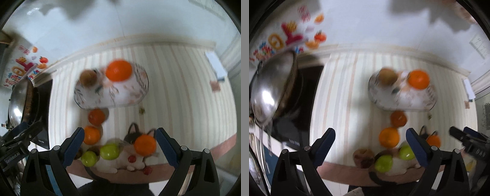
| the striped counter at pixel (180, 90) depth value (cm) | 27 |
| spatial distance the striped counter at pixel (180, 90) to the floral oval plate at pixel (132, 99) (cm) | 18 |
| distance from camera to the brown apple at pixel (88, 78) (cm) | 29 |
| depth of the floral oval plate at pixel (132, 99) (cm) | 29 |
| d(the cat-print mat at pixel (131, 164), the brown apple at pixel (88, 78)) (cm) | 32 |
